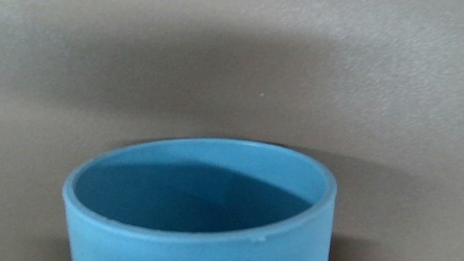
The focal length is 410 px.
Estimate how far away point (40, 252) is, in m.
0.17
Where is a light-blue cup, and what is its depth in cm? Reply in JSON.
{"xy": [199, 237], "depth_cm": 9.1}
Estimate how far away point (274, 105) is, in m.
0.15
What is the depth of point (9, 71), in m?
0.16
